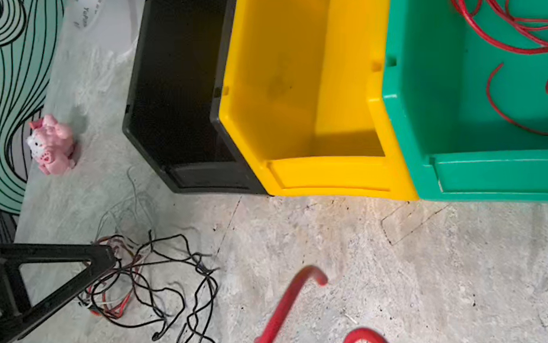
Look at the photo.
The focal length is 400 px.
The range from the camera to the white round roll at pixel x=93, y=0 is 55.6 centimetres.
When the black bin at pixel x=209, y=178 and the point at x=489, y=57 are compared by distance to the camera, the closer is the point at x=489, y=57.
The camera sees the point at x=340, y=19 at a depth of 31.6 centimetres.
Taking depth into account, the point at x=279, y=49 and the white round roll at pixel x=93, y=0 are 34.9 centimetres apart.
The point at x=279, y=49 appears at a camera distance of 29.3 centimetres.
